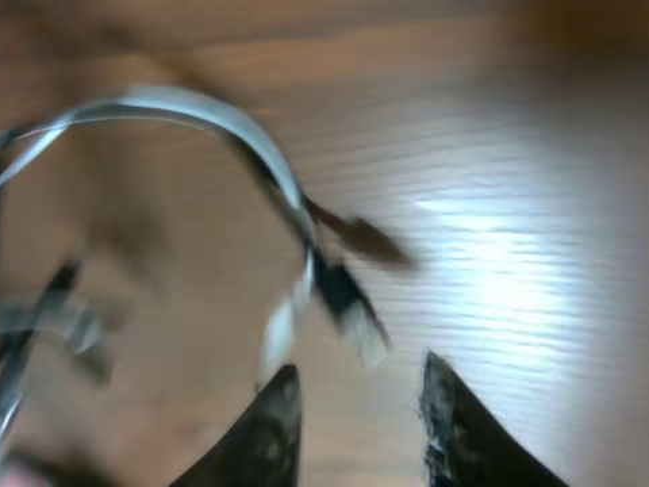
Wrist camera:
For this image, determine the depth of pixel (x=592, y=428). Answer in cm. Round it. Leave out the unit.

15

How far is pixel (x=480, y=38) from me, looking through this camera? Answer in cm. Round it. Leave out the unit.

11

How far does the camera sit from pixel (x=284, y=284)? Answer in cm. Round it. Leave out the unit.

19

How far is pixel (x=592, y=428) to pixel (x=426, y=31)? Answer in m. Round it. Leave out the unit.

0.15

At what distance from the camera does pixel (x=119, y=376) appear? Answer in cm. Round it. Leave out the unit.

33

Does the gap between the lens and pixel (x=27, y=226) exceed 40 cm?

no

